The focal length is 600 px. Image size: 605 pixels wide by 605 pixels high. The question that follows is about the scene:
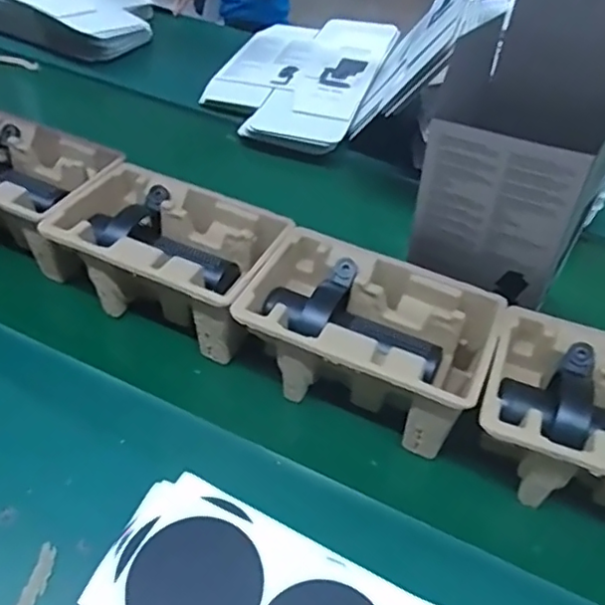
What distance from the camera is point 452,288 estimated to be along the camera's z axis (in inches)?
23.09

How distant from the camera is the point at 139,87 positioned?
118.2cm

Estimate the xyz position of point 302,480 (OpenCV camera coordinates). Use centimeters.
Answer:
(0.0, 15.8, 53.7)

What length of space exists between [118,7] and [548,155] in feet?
3.255

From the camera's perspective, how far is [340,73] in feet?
3.556

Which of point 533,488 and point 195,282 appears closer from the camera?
point 533,488

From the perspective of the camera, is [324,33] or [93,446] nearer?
[93,446]

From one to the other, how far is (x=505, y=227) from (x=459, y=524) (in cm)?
28.7

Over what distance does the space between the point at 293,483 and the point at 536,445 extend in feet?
0.684

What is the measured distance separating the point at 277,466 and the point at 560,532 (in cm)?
25.9

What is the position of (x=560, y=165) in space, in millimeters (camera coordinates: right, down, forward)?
(231, -122, 538)

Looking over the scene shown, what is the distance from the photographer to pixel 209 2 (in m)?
1.501

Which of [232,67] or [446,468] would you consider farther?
[232,67]

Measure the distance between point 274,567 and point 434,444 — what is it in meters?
0.186

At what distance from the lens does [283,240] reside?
2.017ft

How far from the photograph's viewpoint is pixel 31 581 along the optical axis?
459 millimetres

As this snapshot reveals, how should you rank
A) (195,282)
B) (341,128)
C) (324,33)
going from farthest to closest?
(324,33) → (341,128) → (195,282)

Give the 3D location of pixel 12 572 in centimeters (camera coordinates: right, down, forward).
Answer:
(-22.4, 20.9, 46.5)

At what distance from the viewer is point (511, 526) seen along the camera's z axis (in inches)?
21.34

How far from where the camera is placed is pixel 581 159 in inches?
20.87

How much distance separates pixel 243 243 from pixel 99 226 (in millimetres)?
155

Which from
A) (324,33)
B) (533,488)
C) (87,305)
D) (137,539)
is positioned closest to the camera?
(137,539)

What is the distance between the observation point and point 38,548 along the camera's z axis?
0.478m
